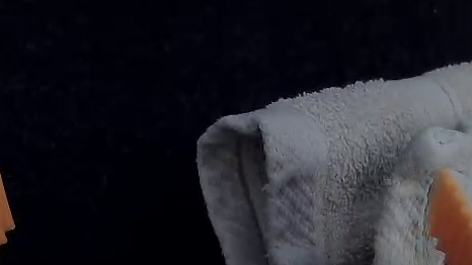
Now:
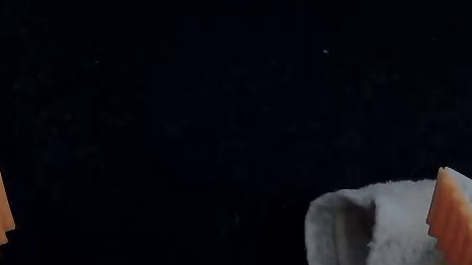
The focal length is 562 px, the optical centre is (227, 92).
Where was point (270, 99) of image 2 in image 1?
[133, 23]
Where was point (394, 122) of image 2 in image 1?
[311, 18]
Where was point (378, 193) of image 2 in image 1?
[263, 115]
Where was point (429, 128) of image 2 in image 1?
[364, 18]
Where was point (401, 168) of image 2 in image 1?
[330, 73]
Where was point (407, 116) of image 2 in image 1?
[329, 8]
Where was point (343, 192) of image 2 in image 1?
[224, 121]
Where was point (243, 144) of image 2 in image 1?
[102, 84]
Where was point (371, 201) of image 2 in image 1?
[256, 127]
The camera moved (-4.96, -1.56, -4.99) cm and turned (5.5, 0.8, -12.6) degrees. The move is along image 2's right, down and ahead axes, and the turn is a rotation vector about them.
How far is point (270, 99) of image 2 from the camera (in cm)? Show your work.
Same point in image 1: (133, 23)
Lens distortion: small
With the camera's turn undone = (133, 23) rotated by (-5.5, -0.8, 12.6) degrees = (137, 57)
Shift in x = 137 - 270 = -133 px
Pixels from centre = 137 - 227 = -90 px
Depth = (focal length · move right - pixels from centre · move ahead) / shift = (562 · (-4.96) - (-90) · (-4.99)) / (-133) = (-2787.52 - 449.1) / (-133) = -3236.62 / (-133) = 24.3 cm
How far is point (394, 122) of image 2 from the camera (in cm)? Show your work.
Same point in image 1: (311, 18)
Lens distortion: too large to triangulate
Estimated depth ≈ 26.6 cm
